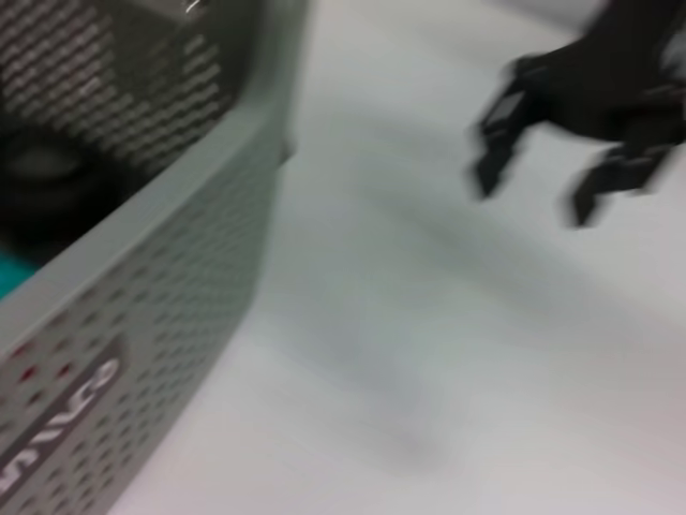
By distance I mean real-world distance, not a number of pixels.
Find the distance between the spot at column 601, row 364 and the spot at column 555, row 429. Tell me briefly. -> About 6.2 cm apart.
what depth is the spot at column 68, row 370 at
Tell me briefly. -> Roughly 16.4 cm from the viewpoint.
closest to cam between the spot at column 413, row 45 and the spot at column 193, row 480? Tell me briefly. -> The spot at column 193, row 480 is closer.
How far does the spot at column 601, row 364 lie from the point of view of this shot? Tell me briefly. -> Approximately 37.2 cm.
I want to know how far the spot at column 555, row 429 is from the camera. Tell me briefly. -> About 33.3 cm.
